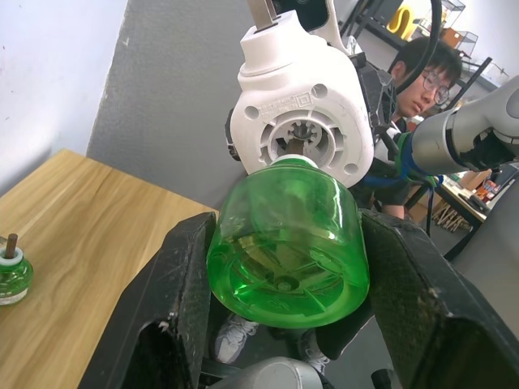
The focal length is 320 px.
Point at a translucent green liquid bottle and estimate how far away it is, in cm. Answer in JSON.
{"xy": [287, 243], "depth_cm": 7.8}
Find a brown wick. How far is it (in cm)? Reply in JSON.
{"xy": [11, 245], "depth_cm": 30.4}
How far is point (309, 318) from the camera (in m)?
0.10
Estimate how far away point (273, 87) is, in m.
0.12
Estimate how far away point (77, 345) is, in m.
0.30
